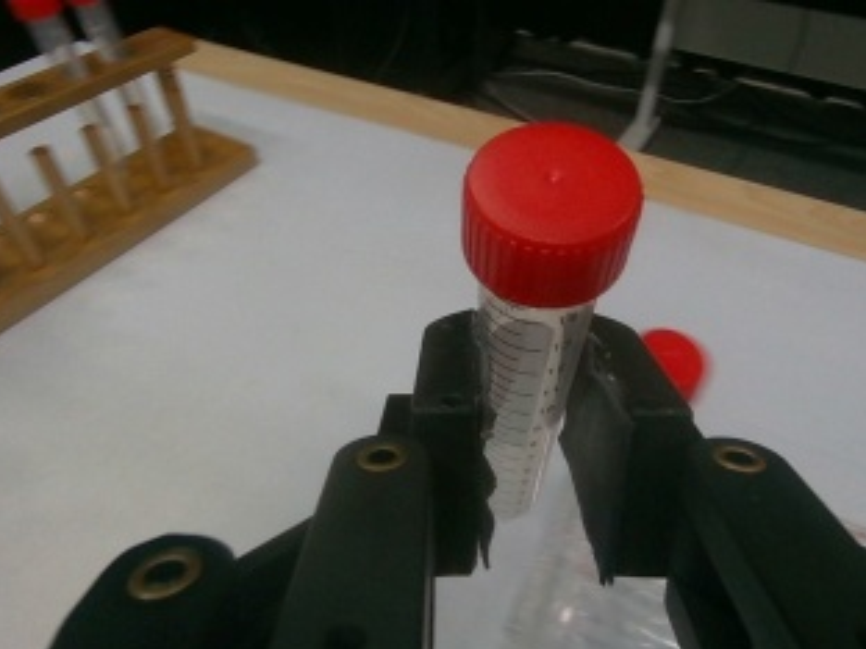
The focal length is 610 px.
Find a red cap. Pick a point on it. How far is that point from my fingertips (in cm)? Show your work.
Where the fingertips would meet: pixel (513, 367), depth ≈ 11.2 cm
Red cap: pixel (553, 184), depth ≈ 5.6 cm
Ahead = object depth − fingertip depth = 5.6 − 11.2 = -5.6 cm
Right of the fingertips ≈ -0.1 cm
Down from the fingertips ≈ -2.0 cm
Distance = √(ahead² + right² + down²) = √((-5.6)² + (-0.1)² + (-2.0)²) = 5.9 cm
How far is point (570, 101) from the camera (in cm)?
185.5
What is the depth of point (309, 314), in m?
0.34
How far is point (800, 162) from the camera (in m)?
1.65
